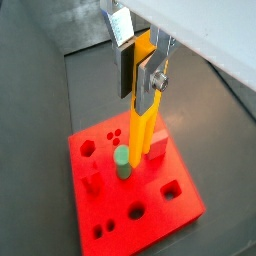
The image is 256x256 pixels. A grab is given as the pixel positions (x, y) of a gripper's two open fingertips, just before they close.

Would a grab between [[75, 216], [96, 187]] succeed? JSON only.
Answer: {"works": false, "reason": "finger_hits_object"}

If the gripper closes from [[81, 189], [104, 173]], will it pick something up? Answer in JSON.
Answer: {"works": true}

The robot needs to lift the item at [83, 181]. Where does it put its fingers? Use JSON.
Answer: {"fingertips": [[83, 193], [103, 168]]}

